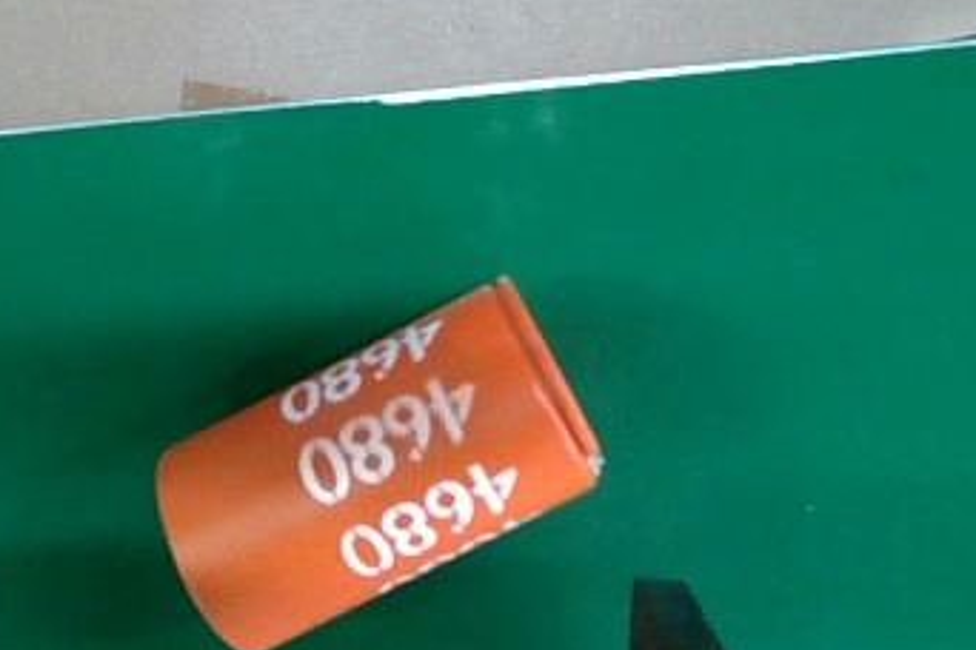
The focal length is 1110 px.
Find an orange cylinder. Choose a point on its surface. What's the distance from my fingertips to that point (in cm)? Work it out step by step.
Where the fingertips would meet: pixel (316, 608), depth: about 16.4 cm
Orange cylinder: pixel (429, 443), depth: about 18.5 cm
Forward = object depth - fingertip depth = 18.5 - 16.4 = 2.1 cm
Right of the fingertips: about 1.7 cm
Down from the fingertips: about -2.0 cm
Straight-line distance = sqrt(forward^2 + right^2 + down^2) = sqrt(2.1^2 + 1.7^2 + (-2.0)^2) = 3.4 cm
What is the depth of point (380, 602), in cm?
23.8
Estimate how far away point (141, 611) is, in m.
0.24
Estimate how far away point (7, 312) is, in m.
0.23
